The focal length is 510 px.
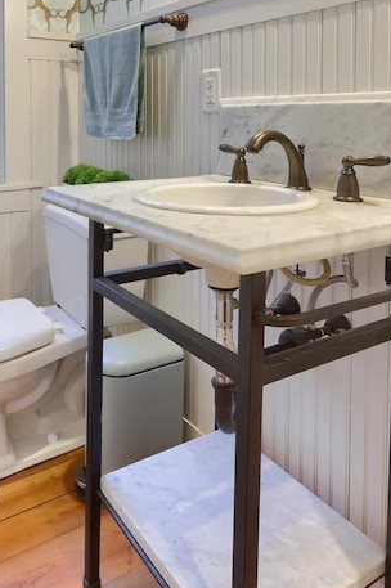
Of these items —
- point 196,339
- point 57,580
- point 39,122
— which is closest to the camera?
point 196,339

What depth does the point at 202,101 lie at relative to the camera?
4.46 ft

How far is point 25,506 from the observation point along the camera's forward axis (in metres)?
1.51

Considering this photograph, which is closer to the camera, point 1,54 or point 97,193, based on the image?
point 97,193

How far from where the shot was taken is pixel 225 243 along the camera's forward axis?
2.04ft

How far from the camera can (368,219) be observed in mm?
776

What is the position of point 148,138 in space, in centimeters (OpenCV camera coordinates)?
(-15, -52, 162)

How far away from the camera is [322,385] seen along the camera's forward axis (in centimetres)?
121

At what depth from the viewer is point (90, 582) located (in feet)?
4.21

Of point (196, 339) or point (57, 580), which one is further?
point (57, 580)

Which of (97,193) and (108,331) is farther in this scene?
(108,331)

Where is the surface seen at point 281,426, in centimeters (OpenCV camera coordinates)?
(19, 28, 134)

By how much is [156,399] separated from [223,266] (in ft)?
3.28

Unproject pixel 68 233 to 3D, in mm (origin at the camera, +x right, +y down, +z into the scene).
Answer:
(-398, -194, 1566)

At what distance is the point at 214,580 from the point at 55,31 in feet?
6.12

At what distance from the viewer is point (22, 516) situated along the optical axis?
1479 mm

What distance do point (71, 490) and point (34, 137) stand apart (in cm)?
127

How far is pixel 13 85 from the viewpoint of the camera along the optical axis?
1.84 meters

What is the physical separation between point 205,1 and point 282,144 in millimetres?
563

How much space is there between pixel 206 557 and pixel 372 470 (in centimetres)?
36

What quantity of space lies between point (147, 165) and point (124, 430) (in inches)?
31.3

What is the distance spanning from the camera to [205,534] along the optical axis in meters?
1.10

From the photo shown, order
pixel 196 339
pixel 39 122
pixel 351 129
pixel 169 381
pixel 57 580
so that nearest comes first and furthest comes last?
pixel 196 339 → pixel 351 129 → pixel 57 580 → pixel 169 381 → pixel 39 122
